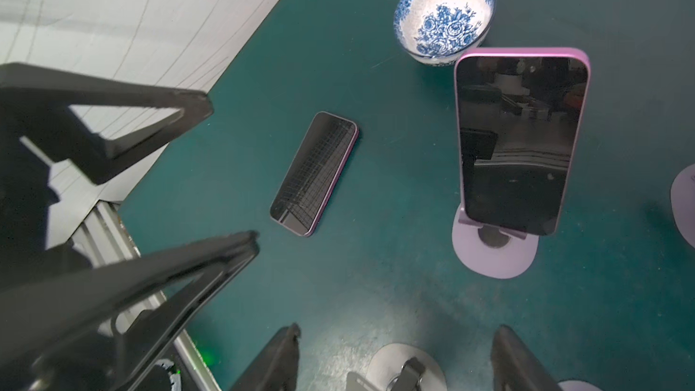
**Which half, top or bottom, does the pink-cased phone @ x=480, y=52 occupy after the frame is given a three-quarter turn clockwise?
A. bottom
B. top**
B

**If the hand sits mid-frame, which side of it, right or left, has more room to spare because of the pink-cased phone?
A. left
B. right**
A

